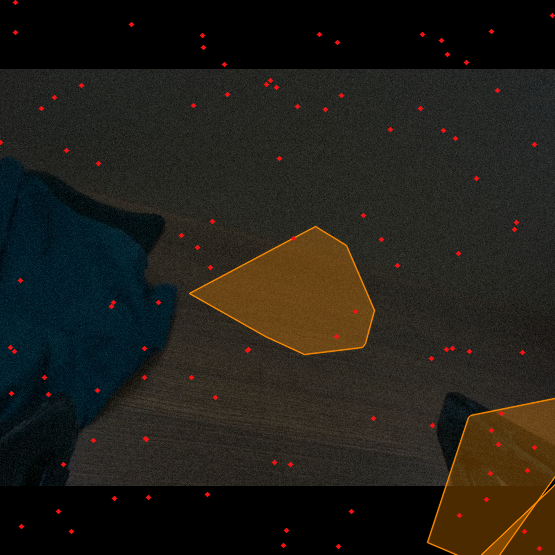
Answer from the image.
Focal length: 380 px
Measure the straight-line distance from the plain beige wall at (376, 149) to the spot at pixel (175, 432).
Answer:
0.474 meters
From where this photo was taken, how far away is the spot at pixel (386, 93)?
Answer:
0.520 meters
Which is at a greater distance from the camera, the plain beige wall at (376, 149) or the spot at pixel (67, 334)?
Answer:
the plain beige wall at (376, 149)
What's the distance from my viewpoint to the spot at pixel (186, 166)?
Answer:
0.559 meters
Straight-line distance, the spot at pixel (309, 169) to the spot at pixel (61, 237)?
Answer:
0.355 meters
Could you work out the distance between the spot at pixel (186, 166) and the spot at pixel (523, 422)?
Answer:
0.548 meters
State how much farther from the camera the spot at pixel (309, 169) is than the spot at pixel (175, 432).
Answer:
0.298 meters
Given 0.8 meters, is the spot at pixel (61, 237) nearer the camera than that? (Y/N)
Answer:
Y
